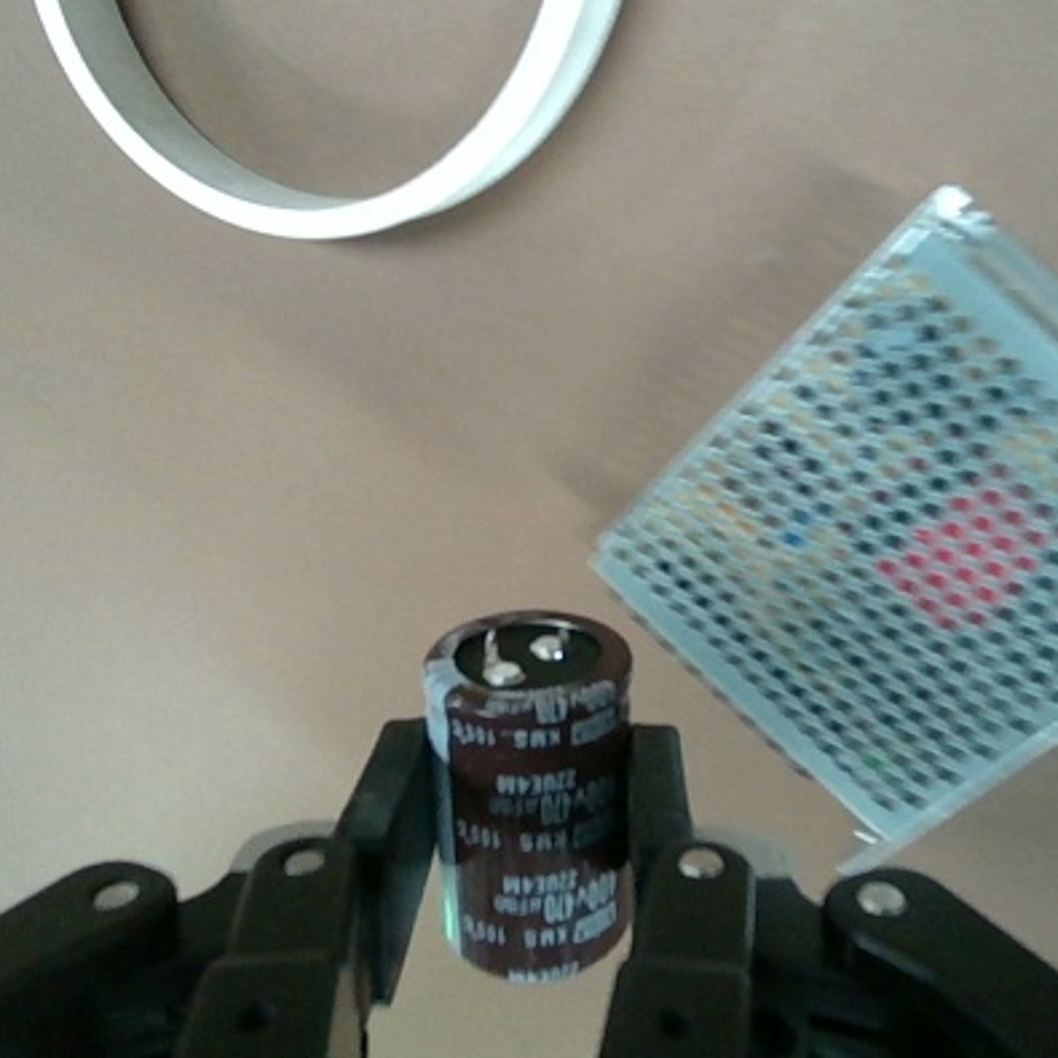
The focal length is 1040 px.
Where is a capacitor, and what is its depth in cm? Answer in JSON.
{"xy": [526, 697], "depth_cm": 13.9}
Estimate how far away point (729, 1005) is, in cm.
8.8
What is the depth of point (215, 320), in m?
0.311
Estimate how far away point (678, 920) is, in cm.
10.7
